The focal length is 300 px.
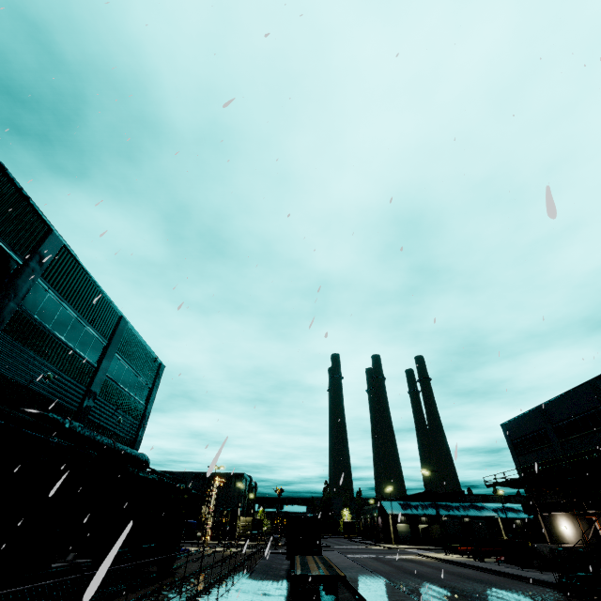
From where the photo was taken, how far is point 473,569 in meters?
28.9

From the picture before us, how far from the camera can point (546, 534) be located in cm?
3469

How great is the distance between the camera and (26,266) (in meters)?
14.3

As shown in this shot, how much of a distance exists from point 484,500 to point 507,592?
260 feet

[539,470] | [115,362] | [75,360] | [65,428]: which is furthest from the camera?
[539,470]

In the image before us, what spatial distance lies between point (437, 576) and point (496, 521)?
232ft

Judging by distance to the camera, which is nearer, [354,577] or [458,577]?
[354,577]

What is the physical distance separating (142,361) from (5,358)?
39.7ft

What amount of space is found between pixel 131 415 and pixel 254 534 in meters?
61.6

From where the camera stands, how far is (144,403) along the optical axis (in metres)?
26.2

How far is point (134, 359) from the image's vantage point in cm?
2427

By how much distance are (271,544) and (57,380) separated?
5767cm

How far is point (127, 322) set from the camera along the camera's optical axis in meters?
22.7

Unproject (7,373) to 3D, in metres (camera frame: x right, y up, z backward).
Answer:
(-13.36, -3.32, -13.73)

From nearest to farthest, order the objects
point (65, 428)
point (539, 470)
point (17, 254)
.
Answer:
1. point (17, 254)
2. point (65, 428)
3. point (539, 470)

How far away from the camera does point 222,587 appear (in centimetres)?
1656

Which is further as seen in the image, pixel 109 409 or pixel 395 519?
pixel 395 519

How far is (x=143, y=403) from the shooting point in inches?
1013

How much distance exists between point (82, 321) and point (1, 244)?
20.6 ft

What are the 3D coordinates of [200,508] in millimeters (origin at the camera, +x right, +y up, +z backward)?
(-24795, -51568, -74500)

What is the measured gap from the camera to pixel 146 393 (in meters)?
26.6

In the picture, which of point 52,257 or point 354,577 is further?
point 354,577

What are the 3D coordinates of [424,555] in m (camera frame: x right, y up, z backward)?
(16.87, -34.57, -40.75)
